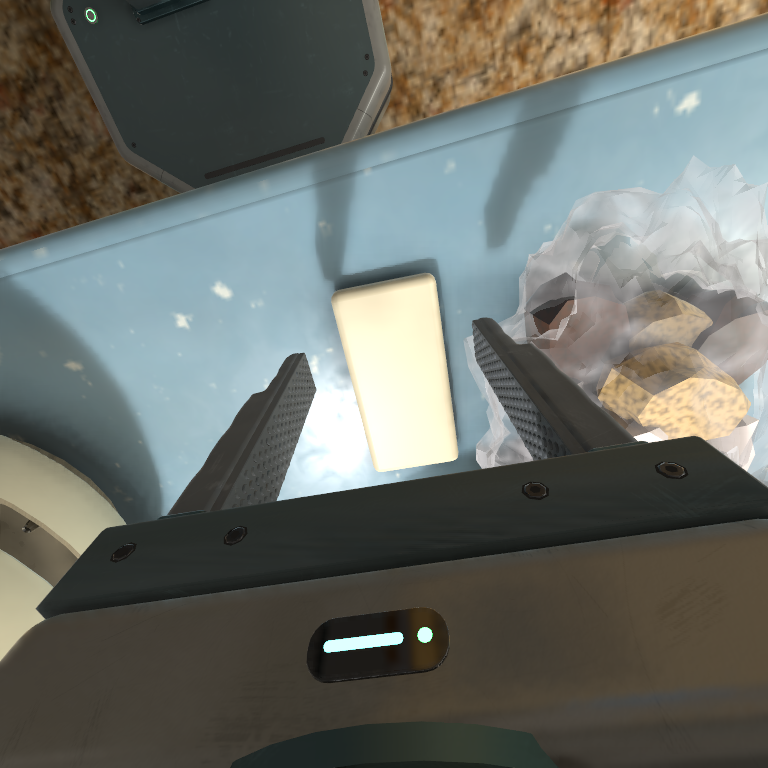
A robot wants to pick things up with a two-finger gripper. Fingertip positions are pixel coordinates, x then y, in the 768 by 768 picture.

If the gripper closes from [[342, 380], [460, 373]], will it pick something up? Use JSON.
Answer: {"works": true}

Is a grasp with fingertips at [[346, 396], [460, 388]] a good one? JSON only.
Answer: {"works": true}

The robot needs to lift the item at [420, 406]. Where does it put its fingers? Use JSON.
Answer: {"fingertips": [[342, 388], [460, 368]]}

